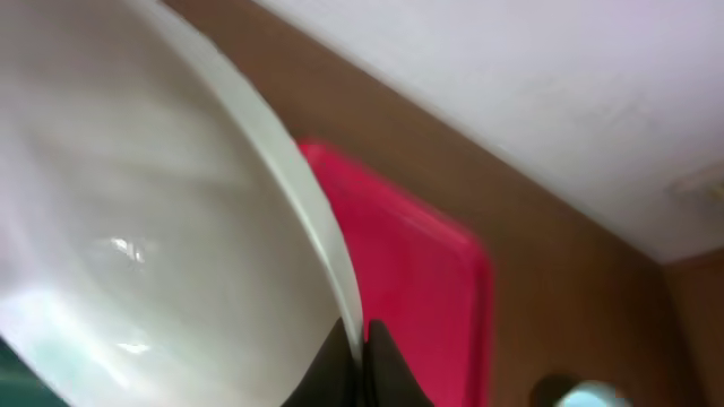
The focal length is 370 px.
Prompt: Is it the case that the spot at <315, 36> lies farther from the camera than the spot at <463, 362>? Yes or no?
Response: yes

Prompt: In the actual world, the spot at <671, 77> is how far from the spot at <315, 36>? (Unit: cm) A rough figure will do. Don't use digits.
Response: forty-nine centimetres

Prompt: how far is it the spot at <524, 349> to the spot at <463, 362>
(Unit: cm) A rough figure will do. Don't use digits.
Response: eleven centimetres

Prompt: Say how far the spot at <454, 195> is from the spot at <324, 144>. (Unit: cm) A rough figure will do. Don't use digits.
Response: twenty-one centimetres

